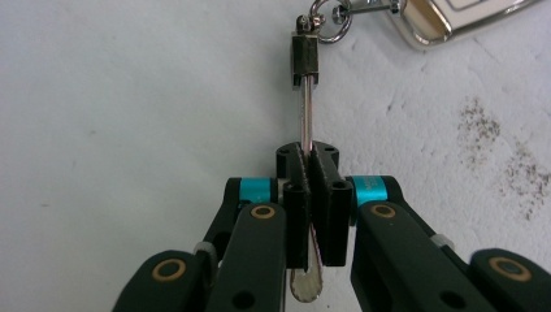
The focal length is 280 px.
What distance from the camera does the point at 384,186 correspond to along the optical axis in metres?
0.073

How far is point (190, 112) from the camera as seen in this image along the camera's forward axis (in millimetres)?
112

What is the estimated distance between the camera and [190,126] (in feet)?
0.367

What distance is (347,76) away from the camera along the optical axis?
111mm

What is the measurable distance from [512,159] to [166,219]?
14.2cm

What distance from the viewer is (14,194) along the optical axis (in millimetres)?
113

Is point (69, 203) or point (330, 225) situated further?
point (69, 203)

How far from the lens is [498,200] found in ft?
0.374

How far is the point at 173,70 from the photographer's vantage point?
0.363 ft

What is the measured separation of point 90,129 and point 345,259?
10.6 centimetres

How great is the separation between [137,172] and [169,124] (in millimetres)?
23

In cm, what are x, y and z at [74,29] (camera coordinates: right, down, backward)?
(-7.8, -4.9, -11.0)

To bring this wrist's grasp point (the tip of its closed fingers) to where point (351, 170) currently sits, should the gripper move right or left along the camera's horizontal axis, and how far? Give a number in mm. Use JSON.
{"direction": "right", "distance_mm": 22}

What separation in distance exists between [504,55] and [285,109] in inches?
3.54

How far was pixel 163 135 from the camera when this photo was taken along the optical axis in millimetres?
112

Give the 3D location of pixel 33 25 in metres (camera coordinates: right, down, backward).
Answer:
(-0.094, -0.051, -0.110)

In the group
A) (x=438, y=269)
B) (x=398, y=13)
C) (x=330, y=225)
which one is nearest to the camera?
(x=438, y=269)

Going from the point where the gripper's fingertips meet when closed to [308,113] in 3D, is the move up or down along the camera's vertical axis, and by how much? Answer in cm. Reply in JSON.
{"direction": "up", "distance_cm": 2.0}

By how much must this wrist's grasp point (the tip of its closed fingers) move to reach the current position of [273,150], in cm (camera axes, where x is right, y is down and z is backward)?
(-0.9, -0.9, 0.0)

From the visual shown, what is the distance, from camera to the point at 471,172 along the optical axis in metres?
0.113

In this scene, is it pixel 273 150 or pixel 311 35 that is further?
pixel 273 150

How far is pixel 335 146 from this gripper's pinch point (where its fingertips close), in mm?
18

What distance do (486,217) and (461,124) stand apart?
0.040 m

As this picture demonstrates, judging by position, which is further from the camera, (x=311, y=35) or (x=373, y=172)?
(x=373, y=172)

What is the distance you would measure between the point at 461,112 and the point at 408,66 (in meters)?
0.028

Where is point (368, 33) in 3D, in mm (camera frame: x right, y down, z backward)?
(37, -48, -111)

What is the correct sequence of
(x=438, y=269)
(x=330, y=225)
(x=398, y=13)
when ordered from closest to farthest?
(x=438, y=269) < (x=330, y=225) < (x=398, y=13)
